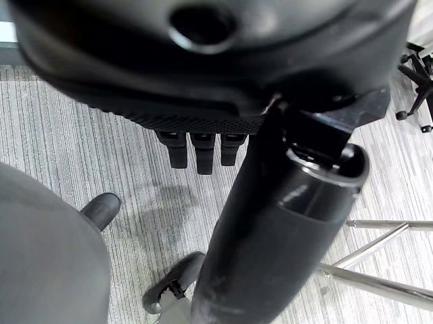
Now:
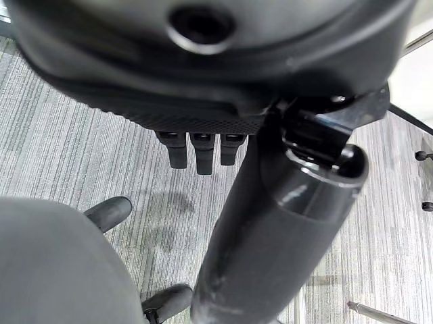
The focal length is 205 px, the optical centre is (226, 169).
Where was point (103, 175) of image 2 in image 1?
[77, 178]
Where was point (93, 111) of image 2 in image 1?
[40, 115]
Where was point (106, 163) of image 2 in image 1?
[76, 165]
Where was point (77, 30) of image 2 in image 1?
on the gripper
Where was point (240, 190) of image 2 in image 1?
on the gripper
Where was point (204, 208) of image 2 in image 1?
[192, 180]
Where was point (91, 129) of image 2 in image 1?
[46, 135]
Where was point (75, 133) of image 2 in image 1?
[31, 145]
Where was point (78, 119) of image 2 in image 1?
[28, 129]
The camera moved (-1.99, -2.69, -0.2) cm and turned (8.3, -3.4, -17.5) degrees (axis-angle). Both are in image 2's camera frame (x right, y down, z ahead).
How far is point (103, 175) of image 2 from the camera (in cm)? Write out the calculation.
Same point in image 1: (77, 178)
Lens distortion: small
Without the rotation = (77, 178) rotated by (-8.3, 3.4, 17.5) degrees = (94, 165)
Disparity in y = 165 - 175 = -10 px
Pixels from centre = 165 - 169 = -4 px
Depth = (focal length * move down - pixels from centre * move ahead) / disparity = (205 * (-2.69) - (-4) * (-0.2)) / (-10) = (-551.45 - 0.8) / (-10) = -552.25 / (-10) = 55.2 cm
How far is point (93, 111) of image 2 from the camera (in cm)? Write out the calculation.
Same point in image 1: (40, 115)
Lens distortion: small
Without the rotation = (40, 115) rotated by (-8.3, 3.4, 17.5) degrees = (86, 101)
Disparity in y = 101 - 111 = -10 px
Pixels from centre = 101 - 169 = -68 px
Depth = (focal length * move down - pixels from centre * move ahead) / disparity = (205 * (-2.69) - (-68) * (-0.2)) / (-10) = (-551.45 - 13.6) / (-10) = -565.05 / (-10) = 56.5 cm
